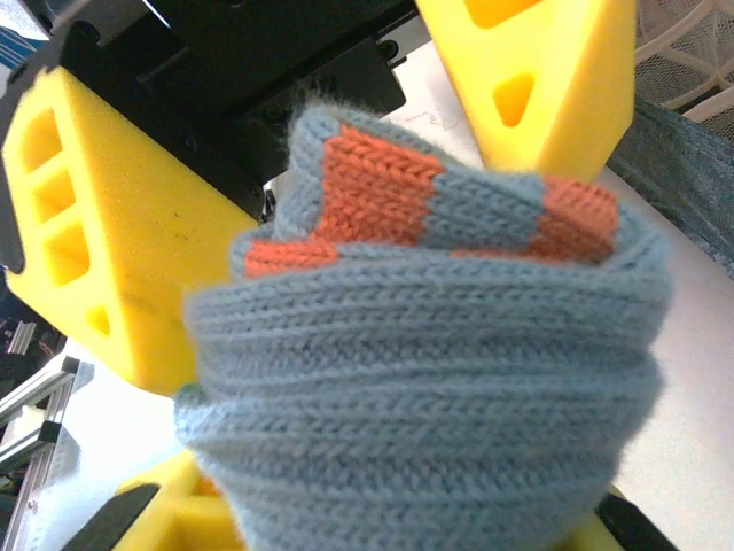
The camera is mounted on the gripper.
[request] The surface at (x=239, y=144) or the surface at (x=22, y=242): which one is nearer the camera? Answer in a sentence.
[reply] The surface at (x=22, y=242) is the nearer one.
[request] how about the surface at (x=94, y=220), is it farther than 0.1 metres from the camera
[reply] no
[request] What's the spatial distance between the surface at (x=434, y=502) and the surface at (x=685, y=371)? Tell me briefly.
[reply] approx 0.249 metres
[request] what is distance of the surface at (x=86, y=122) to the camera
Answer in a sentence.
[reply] The camera is 0.083 metres from the surface at (x=86, y=122).
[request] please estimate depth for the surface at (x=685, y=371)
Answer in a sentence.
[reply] The surface at (x=685, y=371) sits about 0.236 metres away.
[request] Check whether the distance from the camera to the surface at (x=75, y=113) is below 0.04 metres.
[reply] no
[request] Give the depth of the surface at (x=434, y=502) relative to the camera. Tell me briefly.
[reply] Approximately 0.049 metres.
